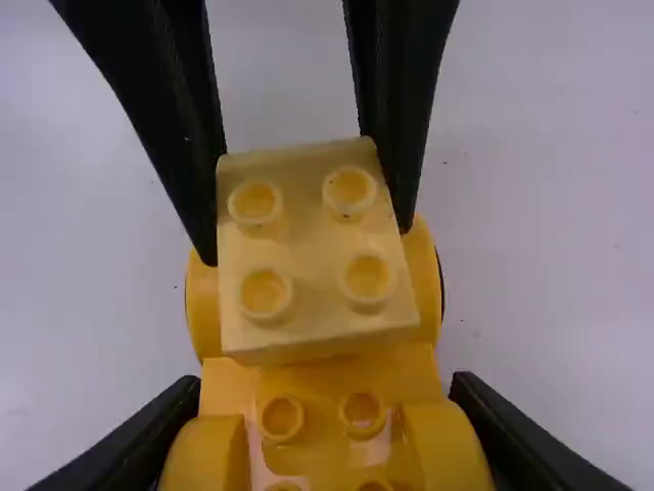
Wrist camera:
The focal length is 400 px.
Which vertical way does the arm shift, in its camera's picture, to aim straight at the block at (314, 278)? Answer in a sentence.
Per the wrist feed, pointing the jaws at the block at (314, 278) needs a move up.
